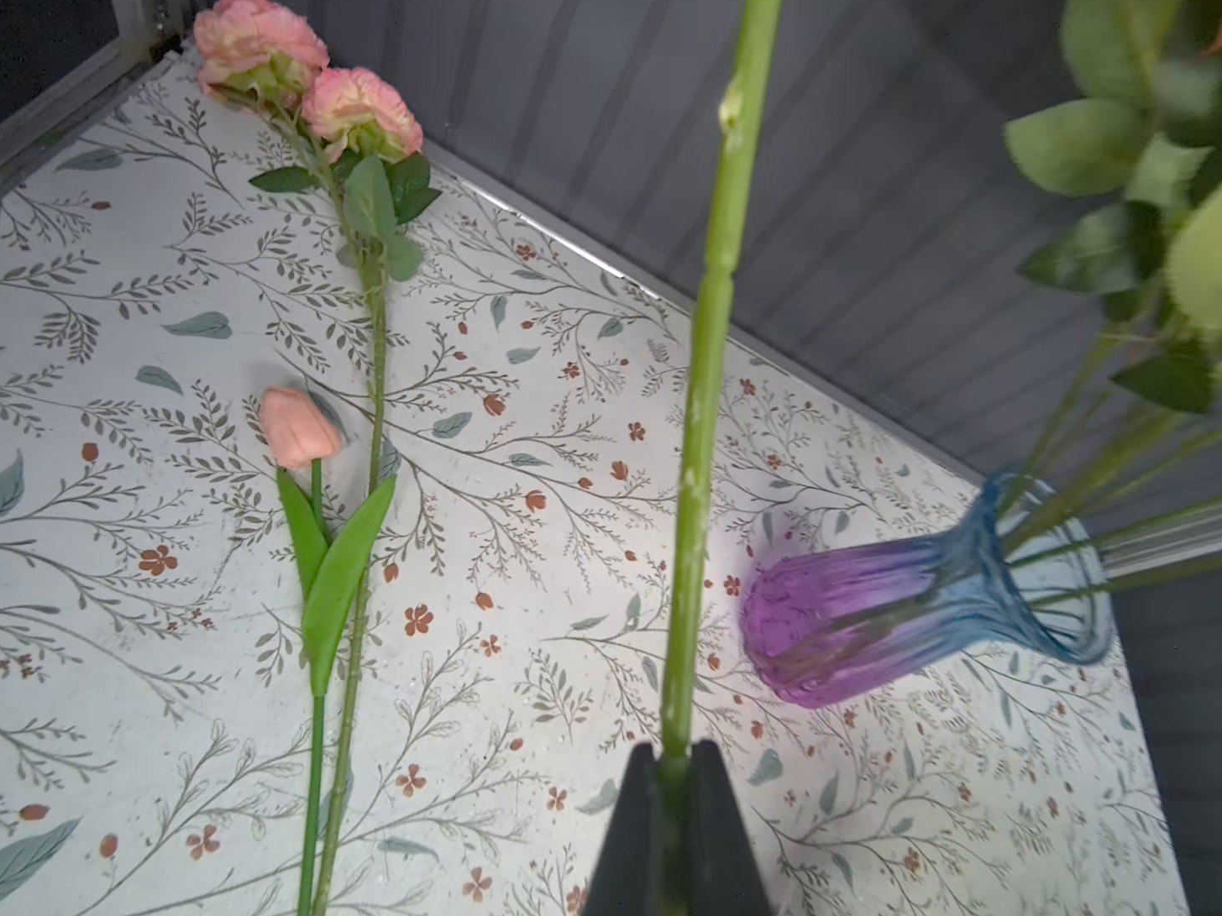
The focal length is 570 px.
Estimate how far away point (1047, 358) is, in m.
0.59
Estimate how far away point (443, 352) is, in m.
0.41
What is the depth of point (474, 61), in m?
0.45
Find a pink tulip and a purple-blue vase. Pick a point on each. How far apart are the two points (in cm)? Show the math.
Pink tulip: at (303, 439), depth ≈ 31.4 cm
Purple-blue vase: at (857, 614), depth ≈ 36.1 cm
Difference across the image ≈ 33.9 cm
Depth difference = 36.1 - 31.4 = 4.7 cm
Straight-line distance = √(difference across the image² + depth difference²) = √(33.9² + 4.7²) = 34.2 cm
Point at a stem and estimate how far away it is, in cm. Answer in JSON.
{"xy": [757, 40], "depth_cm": 7.6}
